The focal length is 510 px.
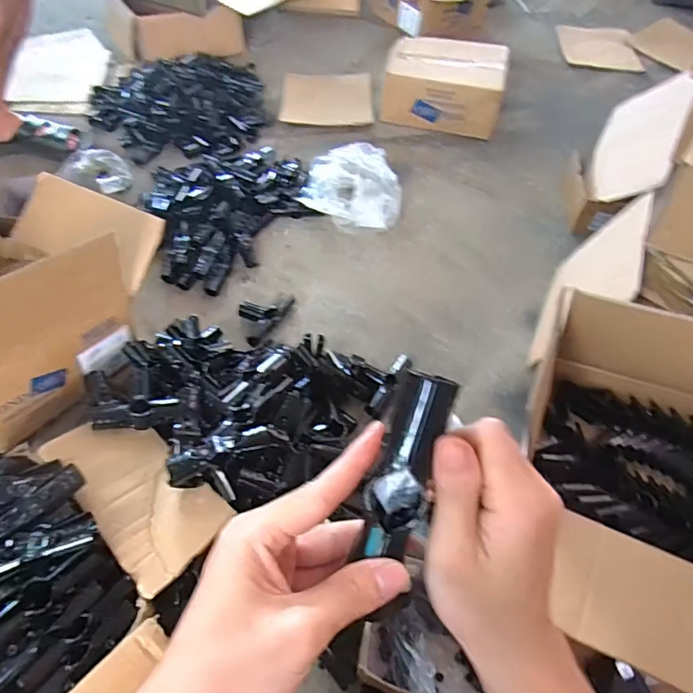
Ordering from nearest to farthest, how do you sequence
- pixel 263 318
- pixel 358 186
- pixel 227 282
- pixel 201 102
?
pixel 263 318 → pixel 227 282 → pixel 358 186 → pixel 201 102

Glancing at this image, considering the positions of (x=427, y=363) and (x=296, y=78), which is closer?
(x=427, y=363)

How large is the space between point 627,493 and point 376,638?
15.10 inches

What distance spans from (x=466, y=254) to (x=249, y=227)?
50.2 centimetres

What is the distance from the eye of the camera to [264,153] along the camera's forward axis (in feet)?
4.369

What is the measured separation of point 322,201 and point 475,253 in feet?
1.241

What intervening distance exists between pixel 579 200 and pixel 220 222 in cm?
86.0

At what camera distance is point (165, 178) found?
124.9 cm

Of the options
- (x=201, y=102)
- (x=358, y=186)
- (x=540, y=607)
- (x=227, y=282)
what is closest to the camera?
(x=540, y=607)

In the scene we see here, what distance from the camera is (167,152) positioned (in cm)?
131.4

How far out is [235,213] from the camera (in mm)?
1179

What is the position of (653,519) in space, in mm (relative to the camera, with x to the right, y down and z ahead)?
(388, 219, 648)

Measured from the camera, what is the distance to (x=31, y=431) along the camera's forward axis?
0.795 meters

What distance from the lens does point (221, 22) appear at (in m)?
1.632

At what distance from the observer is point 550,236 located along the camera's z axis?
3.972 ft

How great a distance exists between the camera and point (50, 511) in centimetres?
61.9

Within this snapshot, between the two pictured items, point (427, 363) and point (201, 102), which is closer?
point (427, 363)

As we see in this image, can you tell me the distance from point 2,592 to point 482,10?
237.2 centimetres

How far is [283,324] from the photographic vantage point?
1.016m

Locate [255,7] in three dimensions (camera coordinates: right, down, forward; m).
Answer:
(-0.294, -1.100, 1.660)

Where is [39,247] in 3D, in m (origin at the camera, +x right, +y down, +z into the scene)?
(-0.568, -0.183, 0.948)

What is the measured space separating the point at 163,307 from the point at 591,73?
167.7cm

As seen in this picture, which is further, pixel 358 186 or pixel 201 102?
pixel 201 102
